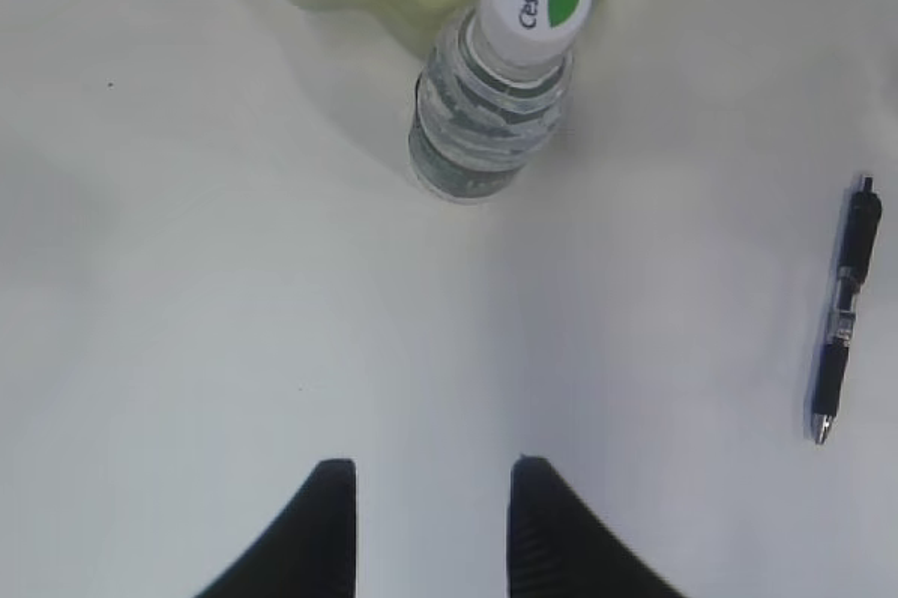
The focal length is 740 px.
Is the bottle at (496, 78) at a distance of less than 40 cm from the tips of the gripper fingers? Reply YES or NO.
YES
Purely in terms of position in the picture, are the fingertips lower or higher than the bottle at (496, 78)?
lower
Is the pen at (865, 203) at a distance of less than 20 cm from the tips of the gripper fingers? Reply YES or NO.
NO
